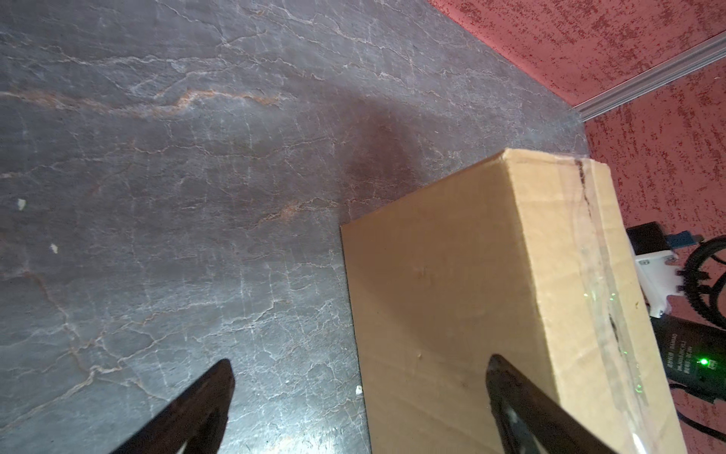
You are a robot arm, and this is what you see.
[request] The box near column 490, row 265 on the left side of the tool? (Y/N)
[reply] N
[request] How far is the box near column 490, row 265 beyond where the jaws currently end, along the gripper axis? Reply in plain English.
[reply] In the pointing direction, the distance still to close between the jaws and the box near column 490, row 265 is 0.040 metres.
